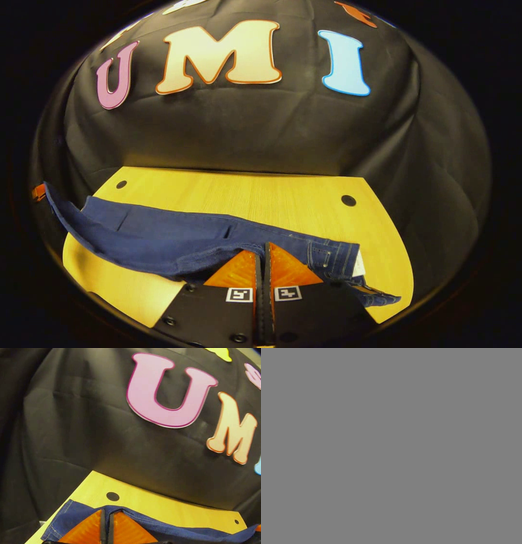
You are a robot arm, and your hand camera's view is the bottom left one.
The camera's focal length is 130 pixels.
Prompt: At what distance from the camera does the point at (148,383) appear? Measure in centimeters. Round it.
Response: 44 centimeters

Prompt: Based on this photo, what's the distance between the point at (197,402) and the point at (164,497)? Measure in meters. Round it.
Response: 0.51 meters

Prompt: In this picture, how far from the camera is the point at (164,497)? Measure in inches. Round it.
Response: 23 inches

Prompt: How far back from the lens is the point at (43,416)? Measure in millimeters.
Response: 517 millimeters

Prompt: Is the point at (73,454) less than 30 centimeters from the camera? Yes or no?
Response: no

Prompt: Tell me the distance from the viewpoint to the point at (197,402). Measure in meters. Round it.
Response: 0.43 meters

